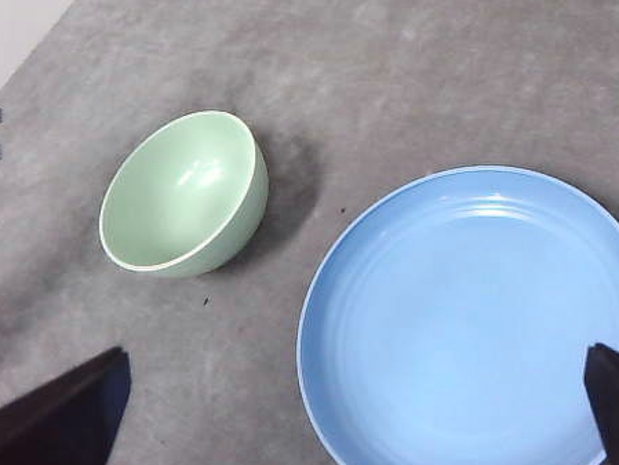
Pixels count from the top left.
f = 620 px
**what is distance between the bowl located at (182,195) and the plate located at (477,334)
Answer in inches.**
10.7in

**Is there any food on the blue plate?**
No, it's empty.

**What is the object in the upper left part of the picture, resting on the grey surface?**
A pale green bowl

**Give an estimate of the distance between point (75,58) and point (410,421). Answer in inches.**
23.3in

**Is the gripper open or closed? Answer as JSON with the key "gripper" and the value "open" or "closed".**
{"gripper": "open"}

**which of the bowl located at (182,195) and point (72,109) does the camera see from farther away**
point (72,109)

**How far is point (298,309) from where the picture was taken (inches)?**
16.5in

